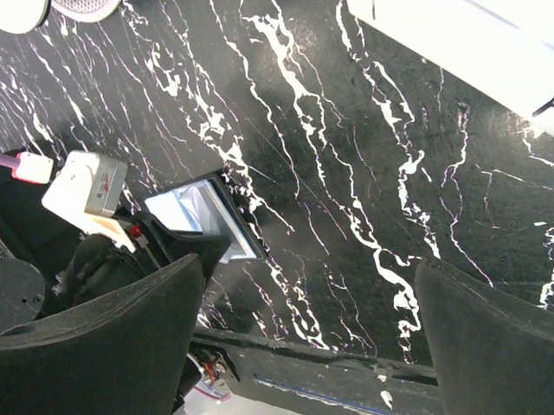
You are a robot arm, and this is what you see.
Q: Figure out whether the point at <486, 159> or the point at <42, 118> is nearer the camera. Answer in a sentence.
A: Of the point at <42, 118> and the point at <486, 159>, the one in front from the camera's view is the point at <486, 159>.
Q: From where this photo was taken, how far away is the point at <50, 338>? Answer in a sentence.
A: In camera coordinates, the point at <50, 338> has a depth of 7.0 cm.
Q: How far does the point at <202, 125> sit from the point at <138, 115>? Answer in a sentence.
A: The point at <138, 115> and the point at <202, 125> are 9.4 cm apart.
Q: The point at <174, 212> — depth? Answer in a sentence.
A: Measured from the camera, the point at <174, 212> is 44.6 cm away.
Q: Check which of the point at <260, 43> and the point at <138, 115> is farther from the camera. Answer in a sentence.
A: Of the point at <260, 43> and the point at <138, 115>, the one sitting further away is the point at <138, 115>.
